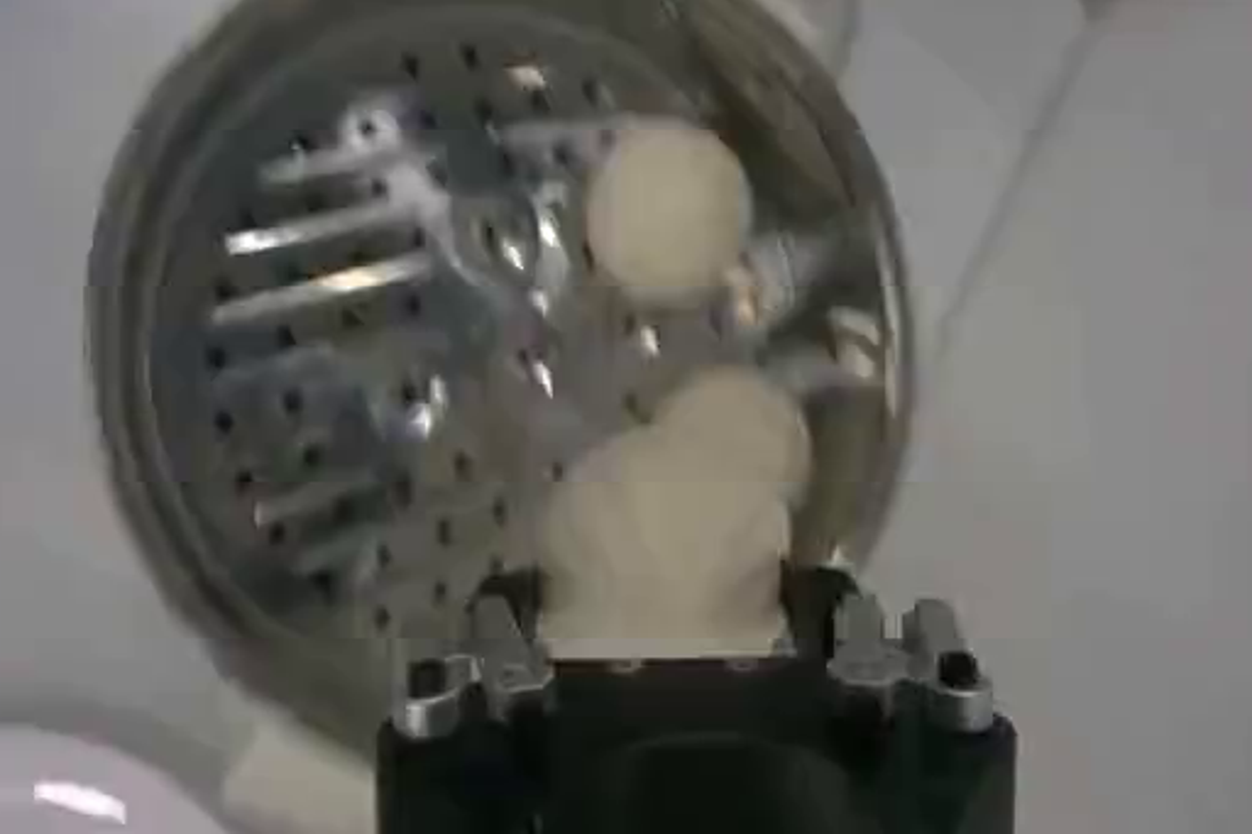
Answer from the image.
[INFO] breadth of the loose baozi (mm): 69
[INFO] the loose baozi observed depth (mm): 315
